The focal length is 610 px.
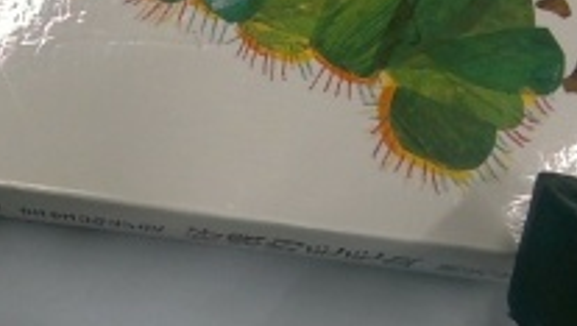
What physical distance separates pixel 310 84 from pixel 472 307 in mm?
53

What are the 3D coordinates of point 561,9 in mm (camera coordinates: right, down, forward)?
(41, -23, 103)

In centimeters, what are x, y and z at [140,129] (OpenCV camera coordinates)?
(-2.1, -0.5, 8.3)

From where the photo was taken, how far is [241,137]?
86mm

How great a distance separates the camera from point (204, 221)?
0.279 ft

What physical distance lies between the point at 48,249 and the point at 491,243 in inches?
2.72

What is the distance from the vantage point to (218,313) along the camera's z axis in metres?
0.100

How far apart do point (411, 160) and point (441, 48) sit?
0.71 inches

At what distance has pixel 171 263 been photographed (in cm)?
10.1

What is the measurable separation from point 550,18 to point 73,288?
3.39 inches

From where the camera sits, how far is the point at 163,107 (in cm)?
8.4

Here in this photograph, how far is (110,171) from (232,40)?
0.026m

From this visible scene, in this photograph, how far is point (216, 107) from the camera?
0.086 m

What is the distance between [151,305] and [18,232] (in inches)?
1.02

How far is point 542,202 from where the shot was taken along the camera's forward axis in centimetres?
8.5

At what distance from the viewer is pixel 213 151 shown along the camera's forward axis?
85 mm

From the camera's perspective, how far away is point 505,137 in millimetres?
96

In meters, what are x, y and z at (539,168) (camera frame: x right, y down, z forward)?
(0.036, 0.001, 0.096)

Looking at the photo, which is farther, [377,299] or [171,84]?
[377,299]

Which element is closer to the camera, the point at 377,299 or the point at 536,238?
the point at 536,238
